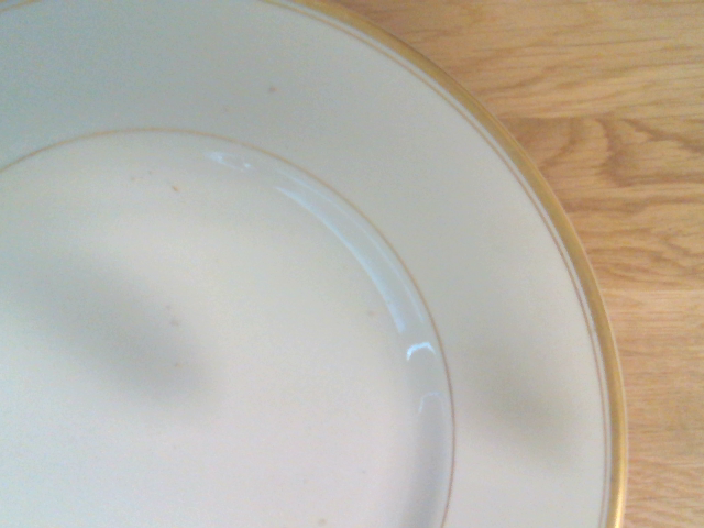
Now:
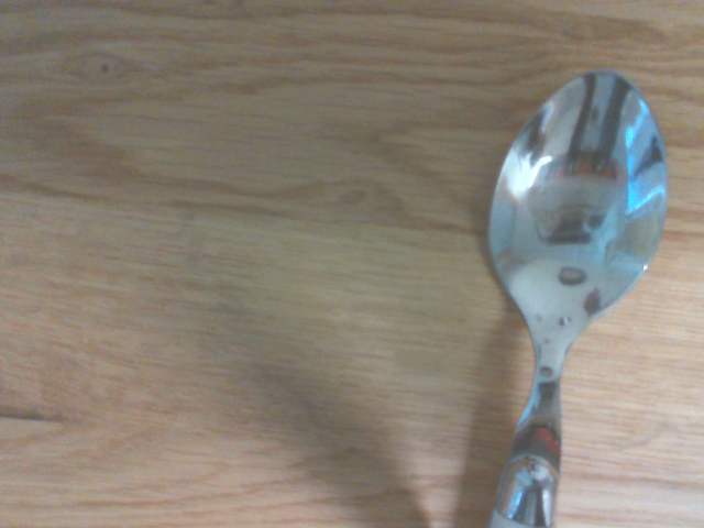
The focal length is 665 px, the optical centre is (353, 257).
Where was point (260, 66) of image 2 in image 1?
out of view
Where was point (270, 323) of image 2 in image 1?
out of view
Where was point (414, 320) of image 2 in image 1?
out of view
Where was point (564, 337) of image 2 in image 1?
out of view
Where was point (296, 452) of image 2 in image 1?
out of view
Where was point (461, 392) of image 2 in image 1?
out of view
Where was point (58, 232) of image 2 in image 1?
out of view
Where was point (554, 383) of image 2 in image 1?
out of view
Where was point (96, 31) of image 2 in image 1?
out of view
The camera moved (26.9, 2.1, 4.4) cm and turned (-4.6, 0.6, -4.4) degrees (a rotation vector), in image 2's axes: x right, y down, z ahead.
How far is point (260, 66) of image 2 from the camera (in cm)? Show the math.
Match in image 1: out of view, so can't triangulate
Depth ≈ 14.7 cm
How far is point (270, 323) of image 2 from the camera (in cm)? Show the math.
Match in image 1: out of view, so can't triangulate
Depth ≈ 15.0 cm
